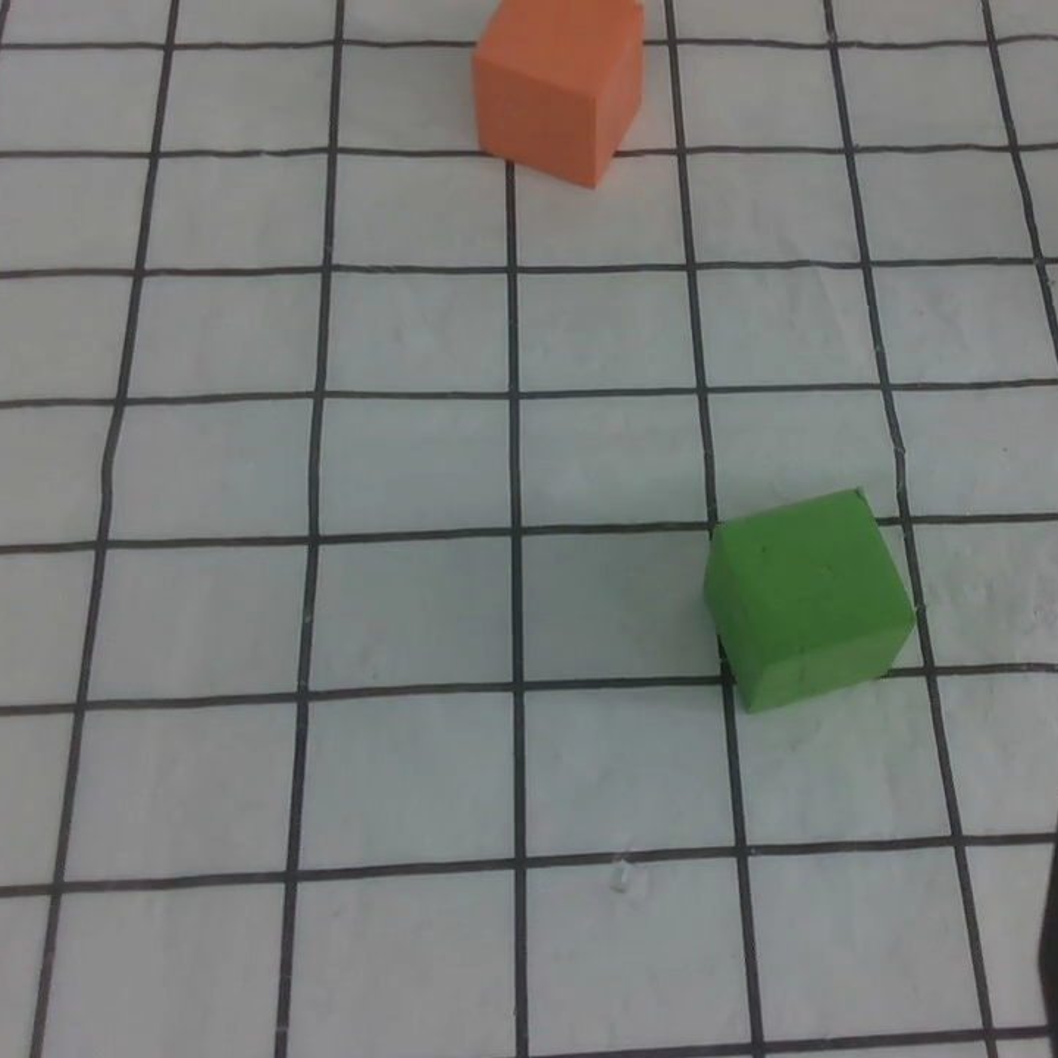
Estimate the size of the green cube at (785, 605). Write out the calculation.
True size ≈ 4.3 cm
Endpoints: (716, 625), (898, 573)
Size in the image = √((898 - 716)² + (625 - 573)²) = 189 px
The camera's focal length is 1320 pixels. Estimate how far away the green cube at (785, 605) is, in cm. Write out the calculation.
Distance = focal length · true size / size in the image = 1320 · 4.3 / 189 = 30.0 cm
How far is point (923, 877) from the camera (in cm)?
29.7
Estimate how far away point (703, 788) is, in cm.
30.2
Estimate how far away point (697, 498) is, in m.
0.336
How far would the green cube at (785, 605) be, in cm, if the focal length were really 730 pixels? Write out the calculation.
Distance = focal length · true size / size in the image = 730 · 4.3 / 189 = 16.6 cm
